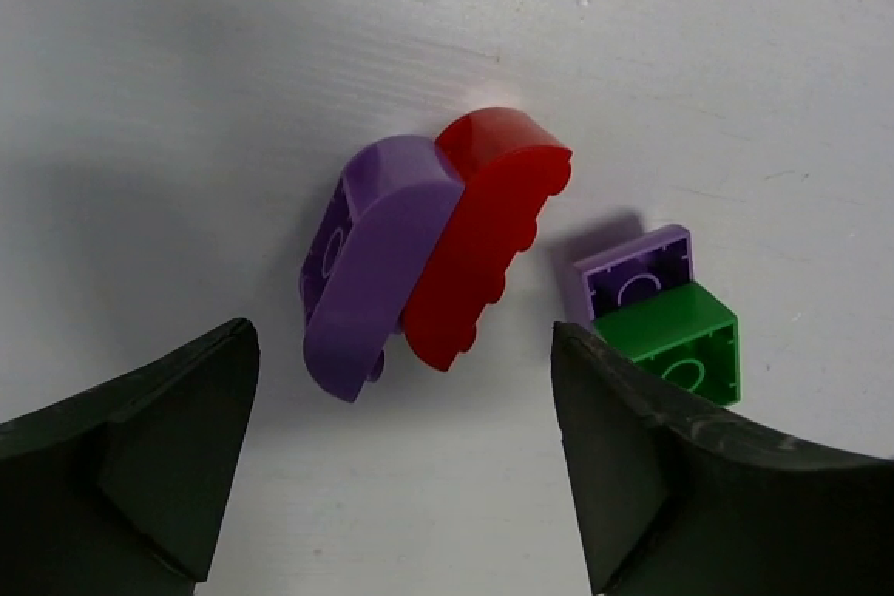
Prompt: If the purple brick at pixel column 649, row 264 switched sides relative to the gripper, would it end up on the camera's left?
Response: Yes.

Prompt: Drag the green brick at pixel column 677, row 334 horizontally toward the nearest side edge of the frame. Which of its sides is at the front, right or left?
Response: Right.

